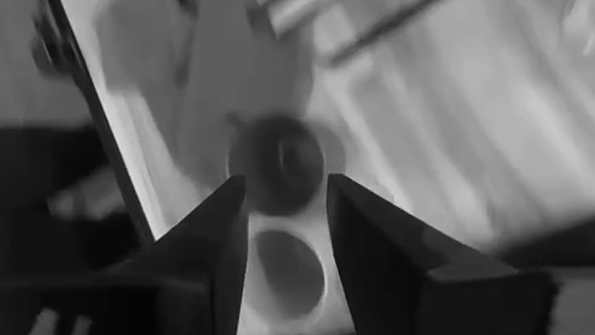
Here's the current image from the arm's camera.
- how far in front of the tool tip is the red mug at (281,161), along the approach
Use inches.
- In the gripper's forward direction, the gap from the tips to the red mug at (281,161) measures 10.6 inches.
